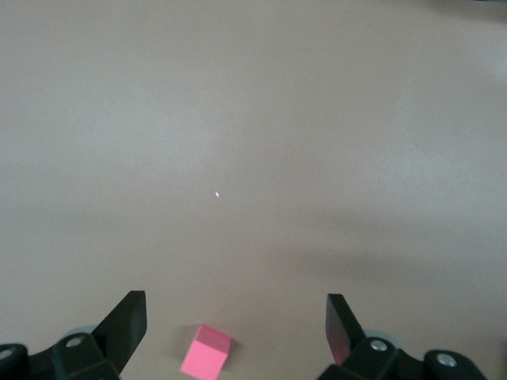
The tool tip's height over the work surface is 384 millimetres.
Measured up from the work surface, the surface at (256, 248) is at 0 millimetres.
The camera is 543 millimetres above the work surface.
